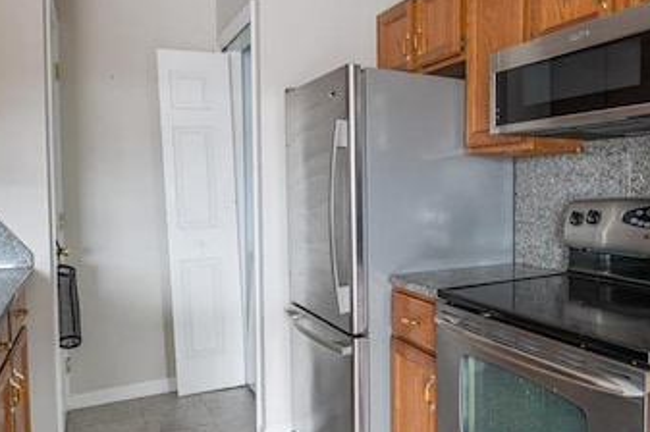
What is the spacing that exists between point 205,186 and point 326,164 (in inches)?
59.4

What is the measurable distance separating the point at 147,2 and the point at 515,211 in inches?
102

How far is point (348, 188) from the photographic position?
6.91 ft

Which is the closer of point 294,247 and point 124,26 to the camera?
point 294,247

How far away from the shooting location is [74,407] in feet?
11.6

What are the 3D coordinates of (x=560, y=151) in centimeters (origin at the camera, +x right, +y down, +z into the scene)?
(90, -25, 200)

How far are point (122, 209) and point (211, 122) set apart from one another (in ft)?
2.39

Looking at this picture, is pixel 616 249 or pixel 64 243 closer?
pixel 616 249

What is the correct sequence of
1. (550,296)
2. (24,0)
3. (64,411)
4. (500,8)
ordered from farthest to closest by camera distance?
(64,411)
(24,0)
(500,8)
(550,296)

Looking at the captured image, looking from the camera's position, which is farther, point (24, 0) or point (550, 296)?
point (24, 0)

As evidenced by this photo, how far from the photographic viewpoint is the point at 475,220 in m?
2.26

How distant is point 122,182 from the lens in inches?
143

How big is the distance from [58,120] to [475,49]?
226 centimetres

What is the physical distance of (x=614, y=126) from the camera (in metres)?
1.58

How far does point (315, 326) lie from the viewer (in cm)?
246

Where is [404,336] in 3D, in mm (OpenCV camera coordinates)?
(307, 454, 2077)

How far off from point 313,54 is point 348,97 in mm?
898

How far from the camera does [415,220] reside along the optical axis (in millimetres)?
2151

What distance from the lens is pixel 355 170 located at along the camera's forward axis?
2073 mm

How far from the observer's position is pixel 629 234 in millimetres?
1704

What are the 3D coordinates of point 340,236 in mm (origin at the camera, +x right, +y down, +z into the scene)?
(74, 78, 2168)

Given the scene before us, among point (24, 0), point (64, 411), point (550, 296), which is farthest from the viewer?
point (64, 411)

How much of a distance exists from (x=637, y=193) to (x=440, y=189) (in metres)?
0.75
